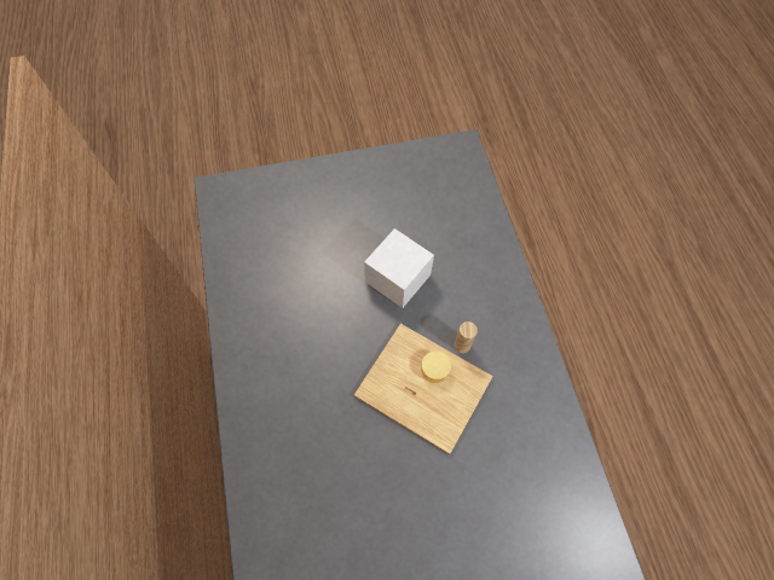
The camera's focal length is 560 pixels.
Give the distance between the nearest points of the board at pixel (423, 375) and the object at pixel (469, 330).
About 1.1 centimetres

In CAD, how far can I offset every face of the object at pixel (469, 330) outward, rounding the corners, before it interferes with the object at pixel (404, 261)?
About 11.3 centimetres

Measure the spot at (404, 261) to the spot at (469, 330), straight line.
About 16.8 centimetres

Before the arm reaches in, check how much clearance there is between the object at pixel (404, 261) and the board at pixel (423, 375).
About 3.3 centimetres

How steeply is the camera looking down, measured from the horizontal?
About 65°

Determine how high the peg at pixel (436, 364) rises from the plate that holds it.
About 2.5 centimetres

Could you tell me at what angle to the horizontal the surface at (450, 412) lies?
About 0°

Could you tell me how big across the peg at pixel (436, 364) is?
About 5.0 centimetres

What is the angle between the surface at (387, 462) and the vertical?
About 90°

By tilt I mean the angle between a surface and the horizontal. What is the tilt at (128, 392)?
About 90°

